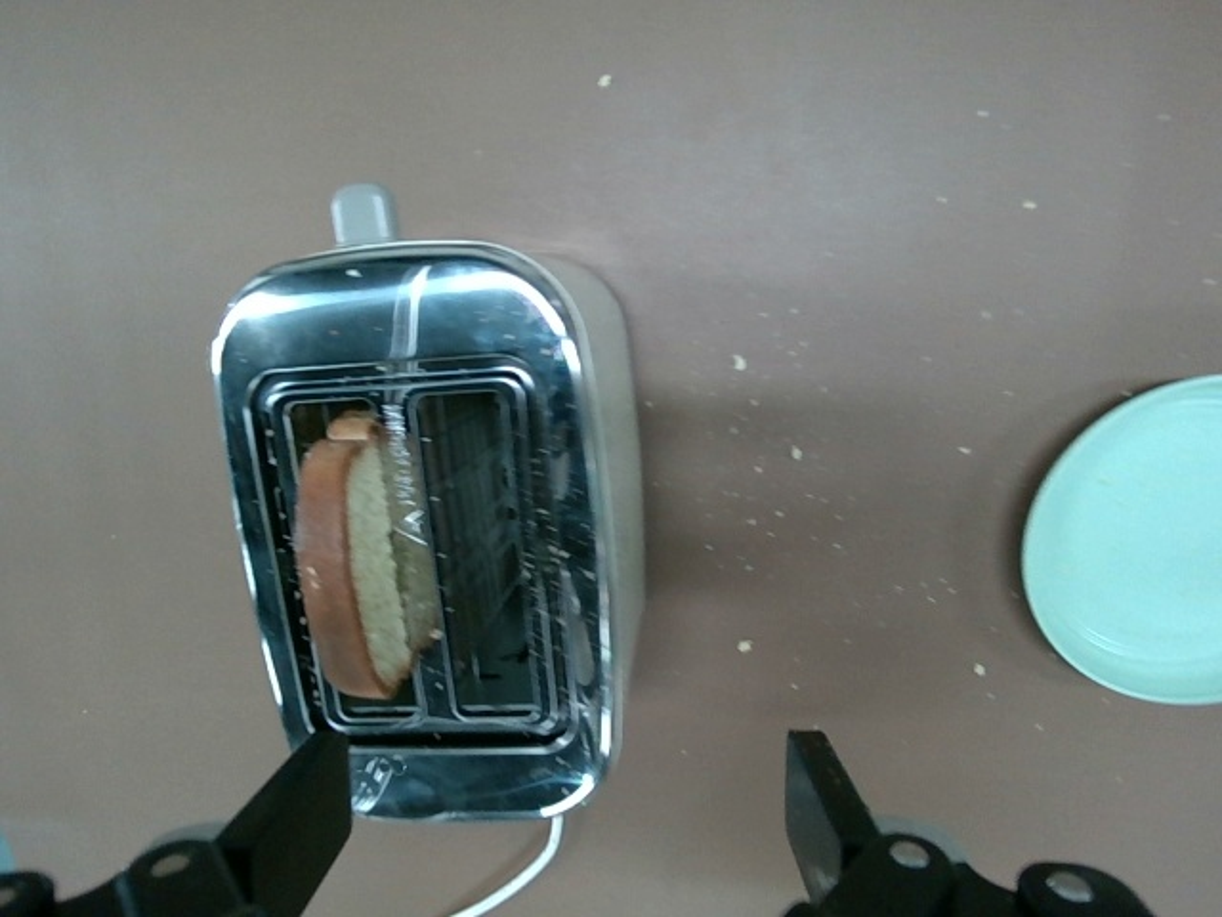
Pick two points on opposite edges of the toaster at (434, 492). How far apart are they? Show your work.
Real size ≈ 24.4 cm
Opposite edges: (407, 241), (470, 818)
Size in the image = √((470 − 407)² + (818 − 241)²) = 580 px
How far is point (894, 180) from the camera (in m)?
0.414
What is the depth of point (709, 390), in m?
0.450
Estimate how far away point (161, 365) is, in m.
0.481
